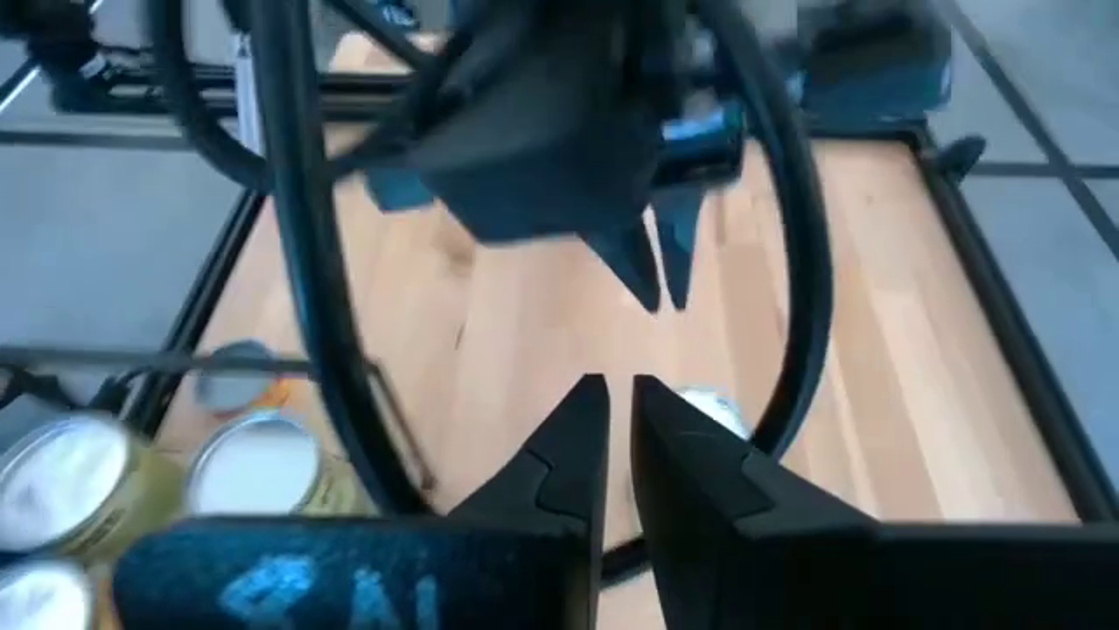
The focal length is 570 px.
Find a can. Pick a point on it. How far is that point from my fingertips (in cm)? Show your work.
Where the fingertips would meet: at (614, 406), depth: about 10.9 cm
Can: at (91, 489), depth: about 28.5 cm
Ahead = object depth - fingertip depth = 28.5 - 10.9 = 17.6 cm
Right of the fingertips: about -24.8 cm
Down from the fingertips: about 7.3 cm
Straight-line distance = sqrt(ahead^2 + right^2 + down^2) = sqrt(17.6^2 + (-24.8)^2 + 7.3^2) = 31.3 cm
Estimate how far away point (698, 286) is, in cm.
53.6
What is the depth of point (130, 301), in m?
1.473
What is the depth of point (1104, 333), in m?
1.489
